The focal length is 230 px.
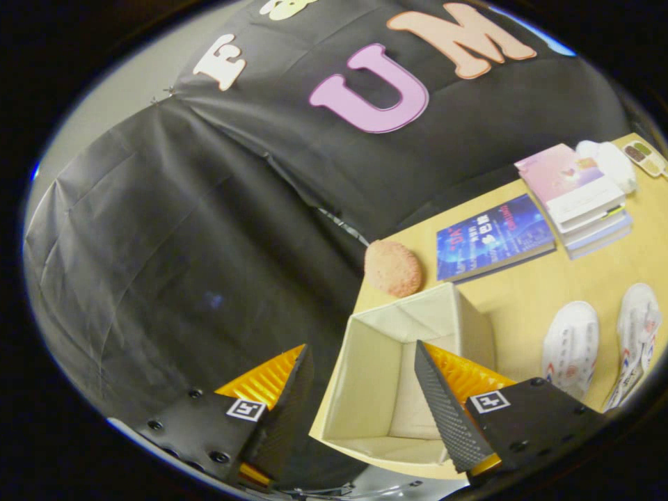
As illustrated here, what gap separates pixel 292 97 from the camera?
1.996ft

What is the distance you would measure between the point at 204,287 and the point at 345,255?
551 mm

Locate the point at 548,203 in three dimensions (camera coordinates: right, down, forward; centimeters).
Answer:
(35.8, -10.0, 25.1)

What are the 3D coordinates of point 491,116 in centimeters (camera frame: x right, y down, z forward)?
(42.6, -45.4, 42.3)

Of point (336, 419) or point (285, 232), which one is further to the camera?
point (285, 232)

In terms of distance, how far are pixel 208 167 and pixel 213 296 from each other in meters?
0.522

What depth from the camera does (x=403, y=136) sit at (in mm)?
617

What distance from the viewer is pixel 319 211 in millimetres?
918

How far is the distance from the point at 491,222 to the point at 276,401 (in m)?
0.530

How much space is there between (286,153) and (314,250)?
0.443 meters

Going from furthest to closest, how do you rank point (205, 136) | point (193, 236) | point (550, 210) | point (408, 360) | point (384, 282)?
point (205, 136)
point (193, 236)
point (384, 282)
point (408, 360)
point (550, 210)

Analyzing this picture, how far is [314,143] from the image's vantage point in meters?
0.735

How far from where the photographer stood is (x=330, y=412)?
0.247 metres

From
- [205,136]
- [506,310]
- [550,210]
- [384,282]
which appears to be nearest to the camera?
[550,210]

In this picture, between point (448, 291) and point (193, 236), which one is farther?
point (193, 236)

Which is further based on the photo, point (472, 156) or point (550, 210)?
point (472, 156)

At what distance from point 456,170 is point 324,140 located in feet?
1.534

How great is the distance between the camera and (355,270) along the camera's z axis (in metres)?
0.918

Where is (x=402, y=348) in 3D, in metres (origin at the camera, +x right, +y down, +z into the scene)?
(0.134, 0.229, 0.407)

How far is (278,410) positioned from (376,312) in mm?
287

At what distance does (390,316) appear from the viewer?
0.338 meters

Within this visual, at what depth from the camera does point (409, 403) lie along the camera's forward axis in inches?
12.21

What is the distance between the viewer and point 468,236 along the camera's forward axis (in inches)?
17.66
